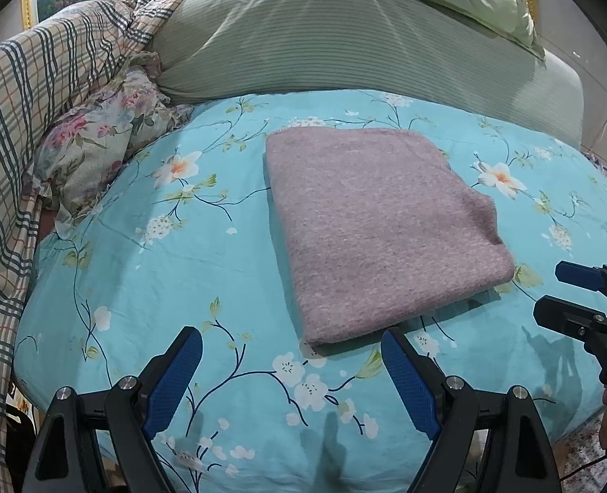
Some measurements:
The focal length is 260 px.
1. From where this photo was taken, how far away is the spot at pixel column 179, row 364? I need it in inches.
3.4
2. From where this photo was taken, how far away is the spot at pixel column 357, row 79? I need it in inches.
19.7
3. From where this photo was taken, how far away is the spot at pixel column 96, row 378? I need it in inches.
6.4
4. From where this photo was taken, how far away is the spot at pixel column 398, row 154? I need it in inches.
12.4
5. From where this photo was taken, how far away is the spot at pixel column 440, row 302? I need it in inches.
7.3
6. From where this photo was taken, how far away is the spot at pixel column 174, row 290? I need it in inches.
9.2
